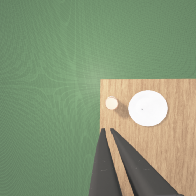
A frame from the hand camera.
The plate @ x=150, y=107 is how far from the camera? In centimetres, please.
About 51.6cm from the camera.
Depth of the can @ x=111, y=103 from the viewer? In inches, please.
It's about 17.1in away.
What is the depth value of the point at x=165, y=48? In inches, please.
Approximately 48.1in.
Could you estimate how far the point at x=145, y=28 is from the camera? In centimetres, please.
I'd estimate 124.9cm.
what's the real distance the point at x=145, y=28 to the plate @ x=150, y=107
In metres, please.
The distance is about 1.328m.
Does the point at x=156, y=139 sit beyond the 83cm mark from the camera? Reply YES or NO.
NO
